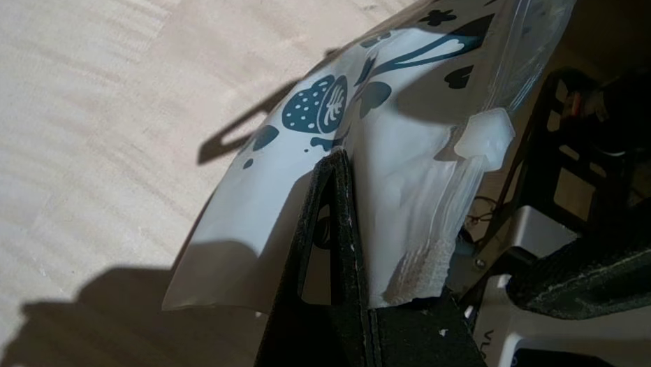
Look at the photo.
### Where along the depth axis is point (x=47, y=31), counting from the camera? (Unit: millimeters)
That's 196 mm.

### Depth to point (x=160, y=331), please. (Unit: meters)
Roughly 0.187 m.

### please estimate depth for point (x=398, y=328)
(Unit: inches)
About 3.0 in.

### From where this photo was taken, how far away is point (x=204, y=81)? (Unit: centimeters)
22.0 cm, roughly.

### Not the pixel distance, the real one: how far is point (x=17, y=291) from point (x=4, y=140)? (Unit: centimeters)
6.1 cm or so.

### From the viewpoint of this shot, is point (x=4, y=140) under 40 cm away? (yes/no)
yes

